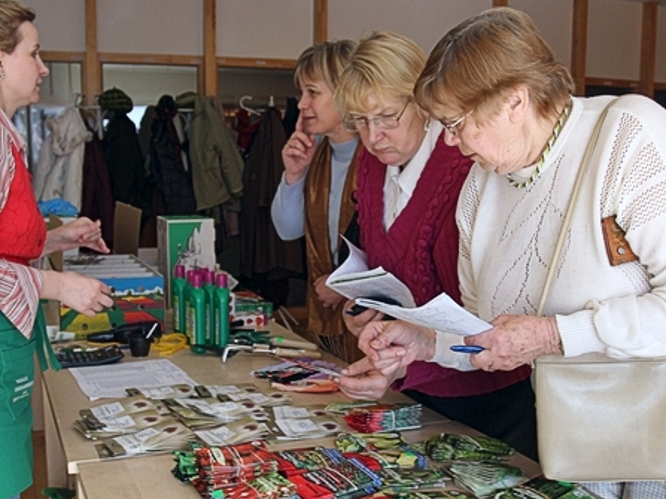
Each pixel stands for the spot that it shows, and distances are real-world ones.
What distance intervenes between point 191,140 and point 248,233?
85cm

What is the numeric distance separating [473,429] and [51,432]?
1902mm

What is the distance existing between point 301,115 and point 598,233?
153 cm

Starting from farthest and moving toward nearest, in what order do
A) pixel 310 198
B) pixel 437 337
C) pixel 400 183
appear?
pixel 310 198 → pixel 400 183 → pixel 437 337

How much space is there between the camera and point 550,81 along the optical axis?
4.55ft

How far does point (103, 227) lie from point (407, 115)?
4863 millimetres

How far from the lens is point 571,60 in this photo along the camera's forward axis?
838 centimetres

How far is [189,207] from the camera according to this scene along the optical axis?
6.56m

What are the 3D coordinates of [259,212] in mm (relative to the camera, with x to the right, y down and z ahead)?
(-584, -297, 6699)

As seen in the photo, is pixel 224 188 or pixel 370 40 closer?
pixel 370 40

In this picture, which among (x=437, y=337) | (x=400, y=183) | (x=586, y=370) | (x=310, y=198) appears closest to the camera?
(x=586, y=370)

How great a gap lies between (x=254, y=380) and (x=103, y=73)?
575 centimetres

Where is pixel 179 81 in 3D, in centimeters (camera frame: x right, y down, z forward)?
(-143, -157, 786)

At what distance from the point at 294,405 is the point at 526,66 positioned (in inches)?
38.9

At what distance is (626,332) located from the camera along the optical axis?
4.17 ft

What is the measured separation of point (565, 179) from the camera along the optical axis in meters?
1.41

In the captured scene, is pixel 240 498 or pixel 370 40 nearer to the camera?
pixel 240 498

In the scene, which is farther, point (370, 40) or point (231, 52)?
point (231, 52)

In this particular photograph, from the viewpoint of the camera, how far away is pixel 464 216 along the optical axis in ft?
5.41

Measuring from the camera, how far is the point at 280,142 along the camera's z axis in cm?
675

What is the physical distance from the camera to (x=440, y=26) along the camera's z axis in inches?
308

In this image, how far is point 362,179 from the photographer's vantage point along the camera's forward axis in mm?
2241

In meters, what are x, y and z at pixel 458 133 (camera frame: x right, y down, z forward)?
(0.22, -0.20, 1.46)
